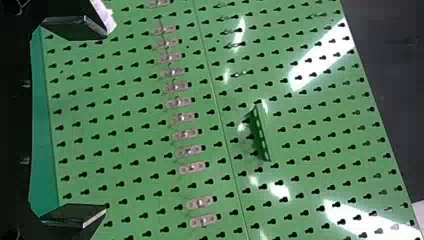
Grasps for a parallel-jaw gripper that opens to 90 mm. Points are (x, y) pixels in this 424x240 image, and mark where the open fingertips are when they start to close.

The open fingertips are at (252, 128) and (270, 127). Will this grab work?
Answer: Yes

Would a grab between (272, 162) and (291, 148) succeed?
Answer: No

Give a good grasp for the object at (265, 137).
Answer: [[252, 136], [271, 122]]

